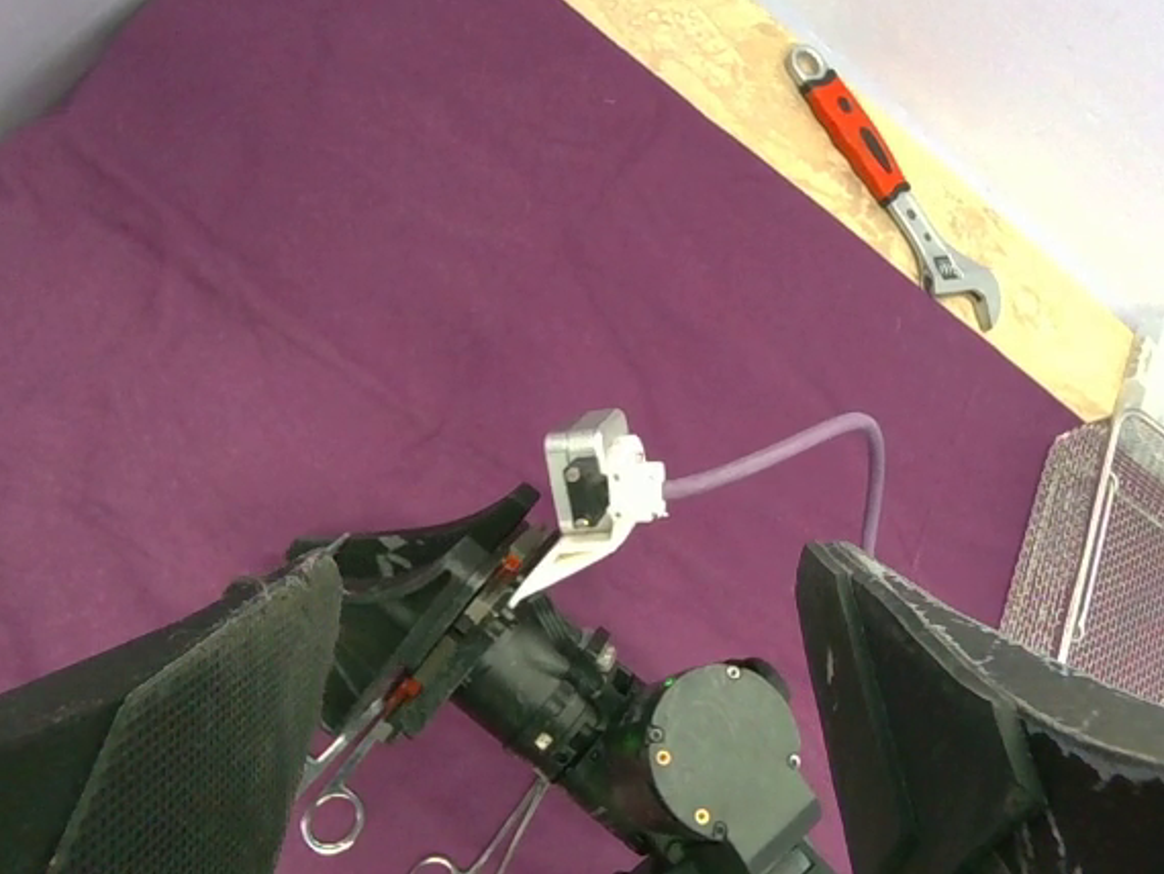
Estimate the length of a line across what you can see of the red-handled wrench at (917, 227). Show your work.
Physical span ~ 25.3 cm
Edge pixels: (786, 58), (992, 324)
Apparent span = sqrt((992 - 786)**2 + (324 - 58)**2) = 336 px
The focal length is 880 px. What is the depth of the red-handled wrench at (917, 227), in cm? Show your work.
Distance from the camera = focal length * physical span / apparent span = 880 * 25.3 / 336 = 66.3 cm
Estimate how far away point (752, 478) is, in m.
0.553
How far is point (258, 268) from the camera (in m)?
0.461
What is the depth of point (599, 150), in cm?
56.5
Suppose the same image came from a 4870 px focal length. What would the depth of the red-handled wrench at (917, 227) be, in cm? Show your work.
Distance from the camera = focal length * physical span / apparent span = 4870 * 25.3 / 336 = 366.7 cm
